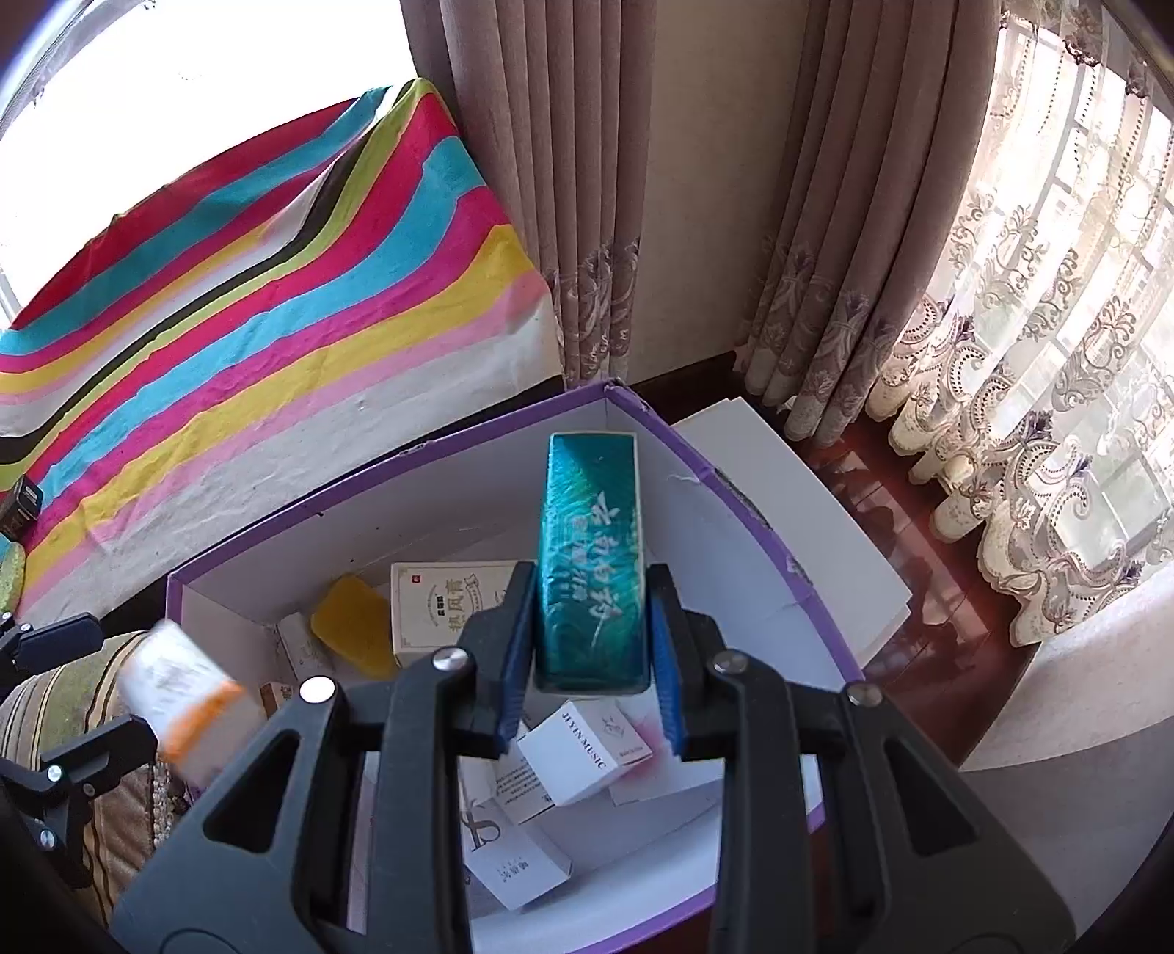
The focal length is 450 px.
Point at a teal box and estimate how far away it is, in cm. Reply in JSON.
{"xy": [593, 643], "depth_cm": 9.8}
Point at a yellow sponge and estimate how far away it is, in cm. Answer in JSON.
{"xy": [352, 617], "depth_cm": 24.4}
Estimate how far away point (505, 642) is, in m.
0.085
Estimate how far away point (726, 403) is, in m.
0.394
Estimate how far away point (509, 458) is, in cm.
25.5
